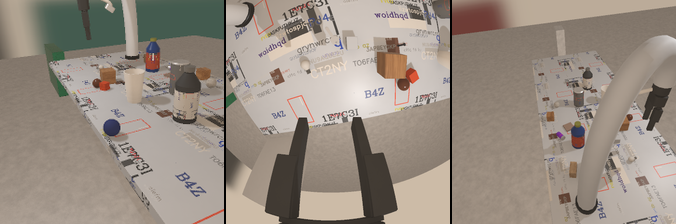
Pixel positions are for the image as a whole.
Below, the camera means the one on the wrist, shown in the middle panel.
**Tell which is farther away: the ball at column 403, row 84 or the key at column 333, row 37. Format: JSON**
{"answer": "ball"}

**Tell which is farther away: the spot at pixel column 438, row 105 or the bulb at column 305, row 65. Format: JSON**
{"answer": "spot at pixel column 438, row 105"}

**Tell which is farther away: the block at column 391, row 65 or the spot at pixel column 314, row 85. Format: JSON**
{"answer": "spot at pixel column 314, row 85"}

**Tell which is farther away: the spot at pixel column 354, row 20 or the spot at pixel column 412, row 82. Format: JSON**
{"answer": "spot at pixel column 412, row 82"}

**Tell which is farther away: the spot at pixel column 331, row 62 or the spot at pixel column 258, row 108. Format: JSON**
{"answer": "spot at pixel column 258, row 108"}

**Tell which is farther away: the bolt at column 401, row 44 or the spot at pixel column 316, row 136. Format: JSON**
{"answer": "spot at pixel column 316, row 136"}

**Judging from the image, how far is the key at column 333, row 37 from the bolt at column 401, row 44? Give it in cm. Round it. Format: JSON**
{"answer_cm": 19}

